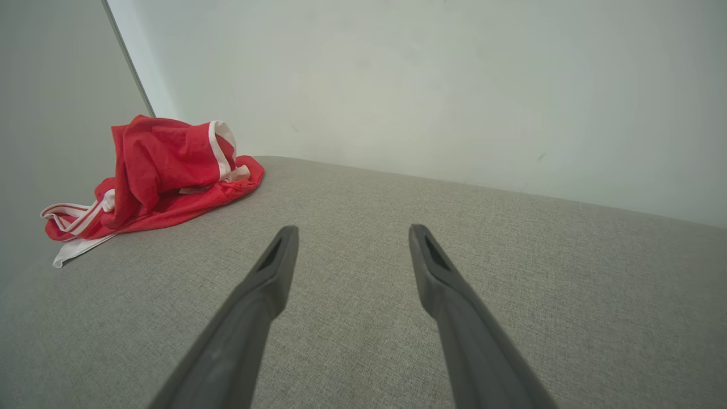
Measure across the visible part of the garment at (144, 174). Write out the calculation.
Real size: about 13.8 cm
Opposite edges: (127, 124), (162, 227)
Apparent size = sqrt((162 - 127)^2 + (227 - 124)^2) = 109 px
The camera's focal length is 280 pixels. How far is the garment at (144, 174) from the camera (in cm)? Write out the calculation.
Distance from the camera = focal length * real size / apparent size = 280 * 13.8 / 109 = 35.4 cm
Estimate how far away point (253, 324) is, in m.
0.07
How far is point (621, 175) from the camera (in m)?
0.40
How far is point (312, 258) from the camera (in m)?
0.27
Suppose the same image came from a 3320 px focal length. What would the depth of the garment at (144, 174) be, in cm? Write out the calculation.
Distance from the camera = focal length * real size / apparent size = 3320 * 13.8 / 109 = 420.3 cm
